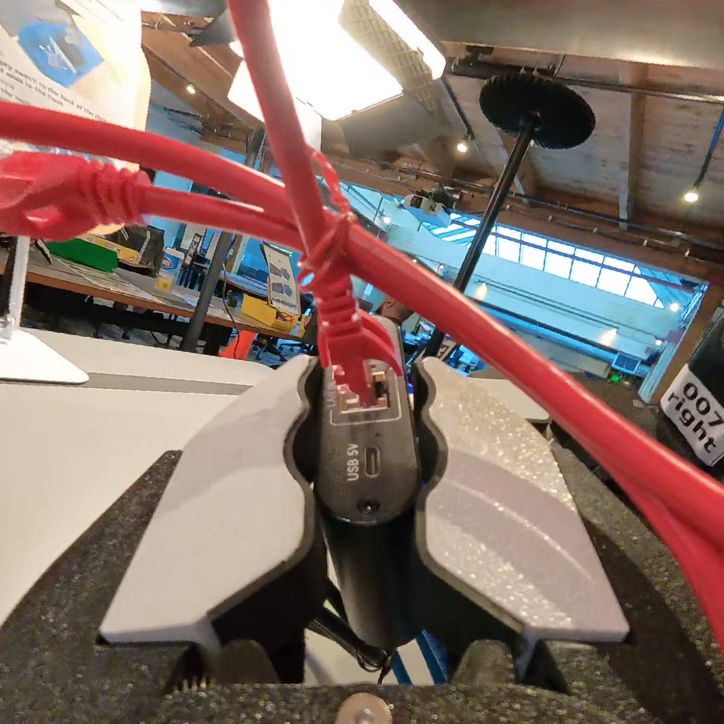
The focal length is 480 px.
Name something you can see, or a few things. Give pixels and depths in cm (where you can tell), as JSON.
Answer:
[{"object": "red ethernet cord", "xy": [242, 19]}, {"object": "black switch", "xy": [367, 455], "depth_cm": 10.1}]

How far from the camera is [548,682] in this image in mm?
56

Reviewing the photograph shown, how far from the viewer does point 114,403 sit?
48.6 centimetres

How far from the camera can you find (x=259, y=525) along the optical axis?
7.5cm

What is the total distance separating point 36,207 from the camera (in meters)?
0.10

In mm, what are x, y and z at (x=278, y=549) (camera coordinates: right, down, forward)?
(-13, 29, 71)

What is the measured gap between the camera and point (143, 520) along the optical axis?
0.08 m

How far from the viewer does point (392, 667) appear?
24.7cm

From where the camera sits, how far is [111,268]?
2.25m

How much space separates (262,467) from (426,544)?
0.03m

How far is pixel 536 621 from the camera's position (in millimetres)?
60

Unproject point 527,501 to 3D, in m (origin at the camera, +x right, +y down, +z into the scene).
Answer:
(0.028, 0.024, 0.079)

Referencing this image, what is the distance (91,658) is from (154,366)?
0.67m
